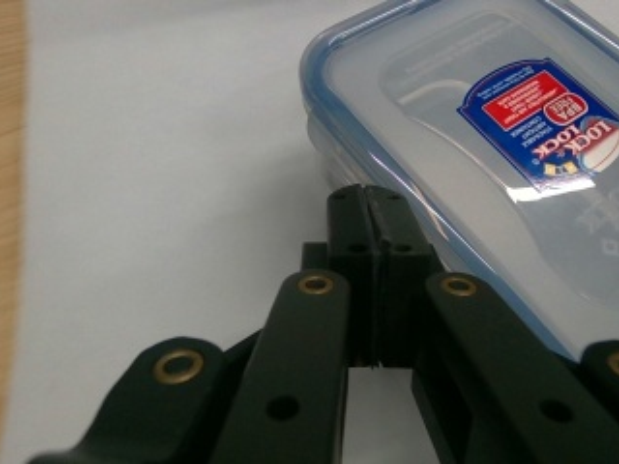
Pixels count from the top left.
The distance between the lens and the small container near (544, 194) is 146 millimetres.
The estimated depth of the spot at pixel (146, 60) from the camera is 182 millimetres.
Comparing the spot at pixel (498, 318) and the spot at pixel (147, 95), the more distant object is the spot at pixel (147, 95).
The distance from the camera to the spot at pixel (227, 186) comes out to 155 millimetres.
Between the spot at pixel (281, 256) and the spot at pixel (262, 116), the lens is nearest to the spot at pixel (281, 256).
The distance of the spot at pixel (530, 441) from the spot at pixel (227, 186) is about 130 millimetres.
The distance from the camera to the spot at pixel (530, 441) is 44 millimetres.
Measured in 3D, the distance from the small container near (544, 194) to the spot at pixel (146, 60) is 169 millimetres.
